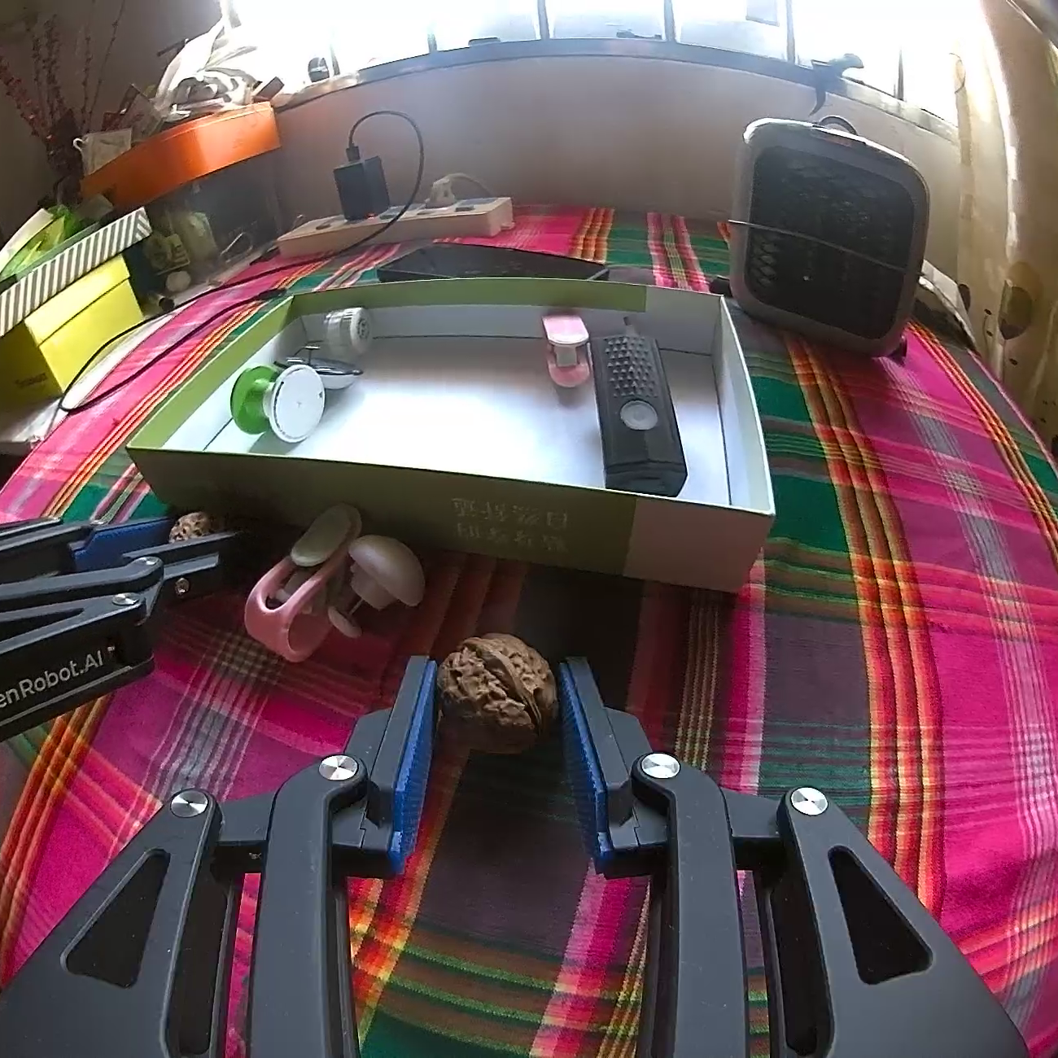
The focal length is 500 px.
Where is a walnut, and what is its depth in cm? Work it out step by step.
Location: (497, 688)
Edges: (453, 653), (543, 734)
Apparent span = √((543 − 453)² + (734 − 653)²) = 121 px
Real span ≈ 2.9 cm
Depth = focal length × real span / apparent span = 500 × 2.9 / 121 = 12.0 cm
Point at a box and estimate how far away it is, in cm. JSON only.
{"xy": [456, 446], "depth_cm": 19.9}
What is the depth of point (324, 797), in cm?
7.2
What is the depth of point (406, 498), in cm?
14.7
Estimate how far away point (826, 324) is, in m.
0.222
